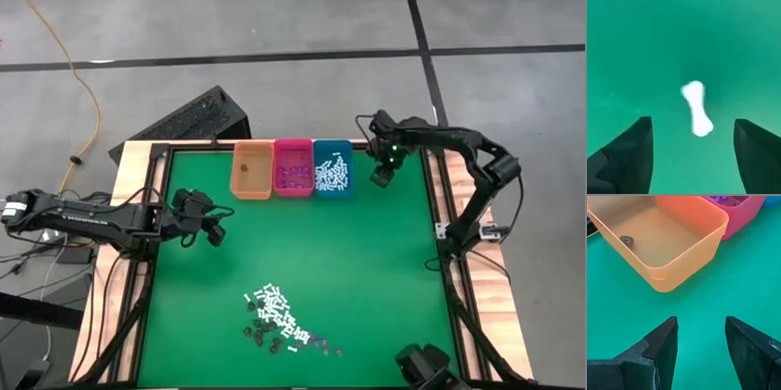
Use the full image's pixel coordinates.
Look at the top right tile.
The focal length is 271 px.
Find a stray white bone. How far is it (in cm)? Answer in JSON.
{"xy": [696, 108], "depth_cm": 12.5}
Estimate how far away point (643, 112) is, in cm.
12.5
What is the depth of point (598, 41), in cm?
11.6
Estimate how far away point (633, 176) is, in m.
0.07
